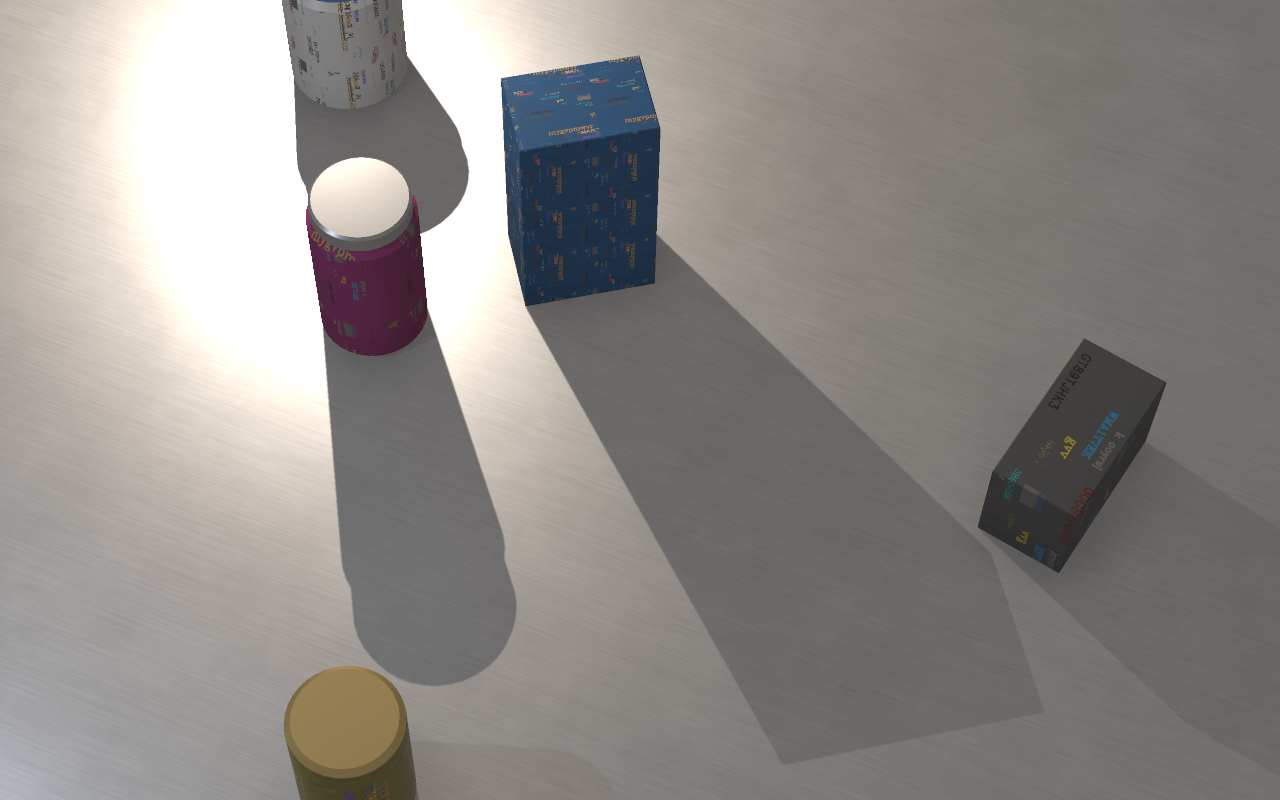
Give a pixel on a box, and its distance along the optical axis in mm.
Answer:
[1070,455], 1691 mm

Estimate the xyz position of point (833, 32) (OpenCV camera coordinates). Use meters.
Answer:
(0.149, -0.283, 1.977)

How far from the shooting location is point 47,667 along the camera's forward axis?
168.4 cm

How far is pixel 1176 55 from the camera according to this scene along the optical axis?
1971 mm

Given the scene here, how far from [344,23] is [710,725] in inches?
22.49

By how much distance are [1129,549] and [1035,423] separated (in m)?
0.118

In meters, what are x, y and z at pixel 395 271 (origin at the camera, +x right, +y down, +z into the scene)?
(-0.165, -0.087, 1.732)

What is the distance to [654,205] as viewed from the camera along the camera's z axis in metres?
1.769

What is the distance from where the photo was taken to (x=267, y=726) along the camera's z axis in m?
1.664

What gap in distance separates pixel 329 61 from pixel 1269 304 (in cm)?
70.3

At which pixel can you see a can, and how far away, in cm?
(350, 737), 154.2 cm

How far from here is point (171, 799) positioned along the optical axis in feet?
5.370

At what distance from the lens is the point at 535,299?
1.834m

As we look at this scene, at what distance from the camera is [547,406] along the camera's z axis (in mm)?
1796

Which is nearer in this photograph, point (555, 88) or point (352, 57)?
point (555, 88)

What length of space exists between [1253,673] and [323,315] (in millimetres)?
678

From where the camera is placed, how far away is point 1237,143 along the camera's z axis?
192.7cm

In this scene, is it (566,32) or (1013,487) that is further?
(566,32)

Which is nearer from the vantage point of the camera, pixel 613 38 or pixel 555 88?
pixel 555 88
